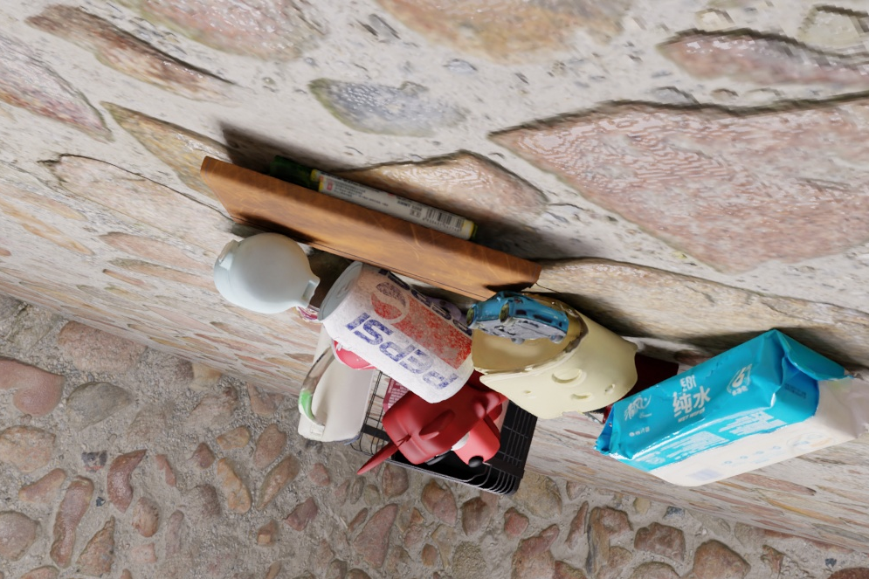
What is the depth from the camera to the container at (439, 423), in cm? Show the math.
Opposite edges: (365, 410), (533, 439)
True size across the view ≈ 22.5 cm
Size in pixels = √((533 - 365)² + (439 - 410)²) = 170 px
Focal length ≈ 800 px
Depth = focal length × true size / size in pixels = 800 × 22.5 / 170 = 105.9 cm
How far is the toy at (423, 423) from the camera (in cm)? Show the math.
Opposite edges: (359, 468), (494, 456)
True size across the view ≈ 14.3 cm
Size in pixels = √((494 - 359)² + (468 - 456)²) = 136 px
Depth = focal length × true size / size in pixels = 800 × 14.3 / 136 = 84.1 cm
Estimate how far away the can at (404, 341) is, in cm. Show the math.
Opposite edges: (329, 288), (470, 375)
True size across the view ≈ 14.9 cm
Size in pixels = √((470 - 329)² + (375 - 288)²) = 166 px
Depth = focal length × true size / size in pixels = 800 × 14.9 / 166 = 71.8 cm
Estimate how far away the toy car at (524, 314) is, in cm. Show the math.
Opposite edges: (472, 304), (566, 334)
True size across the view ≈ 7.2 cm
Size in pixels = √((566 - 472)² + (334 - 304)²) = 99 px
Depth = focal length × true size / size in pixels = 800 × 7.2 / 99 = 58.2 cm
